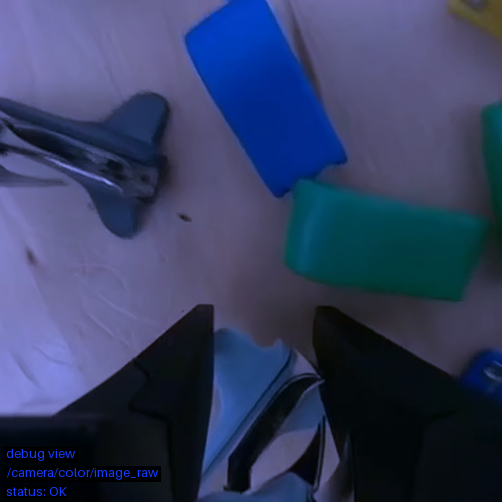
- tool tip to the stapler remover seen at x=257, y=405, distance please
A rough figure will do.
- The gap is 0.02 metres.
